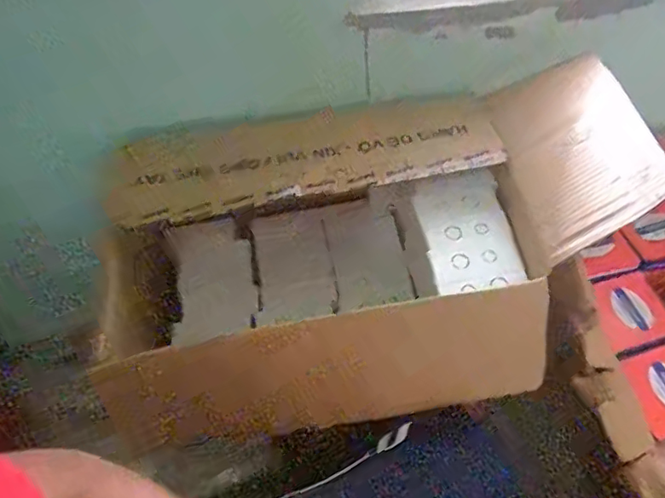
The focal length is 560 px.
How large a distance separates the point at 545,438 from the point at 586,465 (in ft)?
0.18

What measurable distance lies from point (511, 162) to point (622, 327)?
1.242 feet

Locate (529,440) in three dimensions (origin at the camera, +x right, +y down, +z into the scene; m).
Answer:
(0.224, 0.219, 0.622)

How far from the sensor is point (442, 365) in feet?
1.98

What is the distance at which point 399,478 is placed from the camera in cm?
60.2

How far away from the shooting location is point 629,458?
2.052 feet

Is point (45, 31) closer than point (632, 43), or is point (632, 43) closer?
point (45, 31)

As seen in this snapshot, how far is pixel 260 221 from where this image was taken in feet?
2.23

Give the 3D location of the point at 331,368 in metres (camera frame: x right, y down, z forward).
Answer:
(-0.001, 0.124, 0.581)

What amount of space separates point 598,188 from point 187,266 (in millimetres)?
479

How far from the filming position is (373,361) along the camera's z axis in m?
0.59

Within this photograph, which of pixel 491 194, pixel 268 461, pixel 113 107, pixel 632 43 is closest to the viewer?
pixel 113 107

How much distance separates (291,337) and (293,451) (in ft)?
0.42

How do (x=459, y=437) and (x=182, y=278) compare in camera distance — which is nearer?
(x=459, y=437)

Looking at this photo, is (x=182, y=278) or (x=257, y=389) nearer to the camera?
(x=257, y=389)

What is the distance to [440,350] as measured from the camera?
595mm

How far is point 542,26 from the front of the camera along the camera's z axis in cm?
71.3

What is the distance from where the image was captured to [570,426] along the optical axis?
2.075 ft

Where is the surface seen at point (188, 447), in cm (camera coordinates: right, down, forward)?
(-14.1, 19.6, 56.1)

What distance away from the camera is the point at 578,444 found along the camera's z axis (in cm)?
62.7

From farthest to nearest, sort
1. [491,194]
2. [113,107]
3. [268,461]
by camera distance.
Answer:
[491,194] > [268,461] > [113,107]

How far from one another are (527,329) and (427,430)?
6.20 inches

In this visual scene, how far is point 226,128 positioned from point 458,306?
314 millimetres
